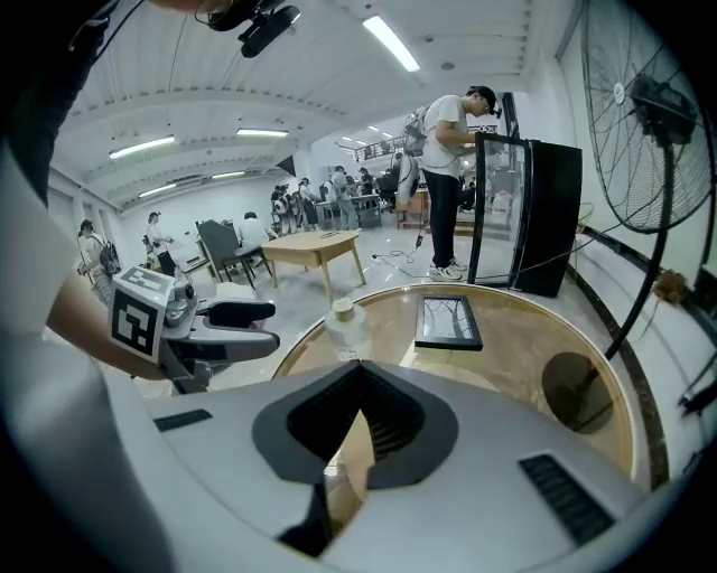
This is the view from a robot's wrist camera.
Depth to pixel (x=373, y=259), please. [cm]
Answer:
202.0cm
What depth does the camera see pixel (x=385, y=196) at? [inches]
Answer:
161.4in
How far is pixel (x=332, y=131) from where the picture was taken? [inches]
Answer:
143.1in
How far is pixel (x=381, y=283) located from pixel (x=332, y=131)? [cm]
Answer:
467.4cm
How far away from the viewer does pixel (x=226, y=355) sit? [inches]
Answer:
5.4in
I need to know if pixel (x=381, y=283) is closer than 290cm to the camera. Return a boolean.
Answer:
true
